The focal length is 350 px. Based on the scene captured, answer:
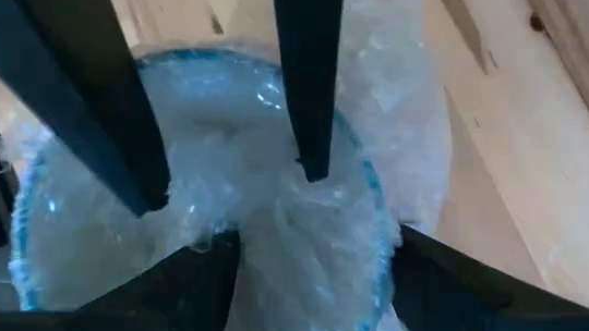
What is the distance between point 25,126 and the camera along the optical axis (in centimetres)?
17.4

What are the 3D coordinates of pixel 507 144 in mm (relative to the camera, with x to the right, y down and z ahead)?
(89, -9, 150)

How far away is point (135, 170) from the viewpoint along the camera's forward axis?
65mm

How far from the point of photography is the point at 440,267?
7.5 cm

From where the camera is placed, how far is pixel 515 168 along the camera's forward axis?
0.150 metres

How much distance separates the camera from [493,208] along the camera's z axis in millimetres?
149

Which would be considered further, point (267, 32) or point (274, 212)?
point (267, 32)

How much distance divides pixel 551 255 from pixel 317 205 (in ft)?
0.379

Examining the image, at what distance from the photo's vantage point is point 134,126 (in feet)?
0.207

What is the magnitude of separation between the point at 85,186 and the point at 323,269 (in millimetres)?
67

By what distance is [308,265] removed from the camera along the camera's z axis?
0.093 m

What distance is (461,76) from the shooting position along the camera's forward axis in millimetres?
154

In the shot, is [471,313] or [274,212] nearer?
[471,313]

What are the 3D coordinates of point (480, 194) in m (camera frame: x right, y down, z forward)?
(0.077, 0.012, 0.150)

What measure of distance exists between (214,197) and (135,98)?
0.135 ft

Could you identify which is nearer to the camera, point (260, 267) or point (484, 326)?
point (484, 326)

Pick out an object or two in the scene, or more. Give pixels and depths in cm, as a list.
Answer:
- mug (41,273): 8.7 cm

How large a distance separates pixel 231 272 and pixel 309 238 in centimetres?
2.3
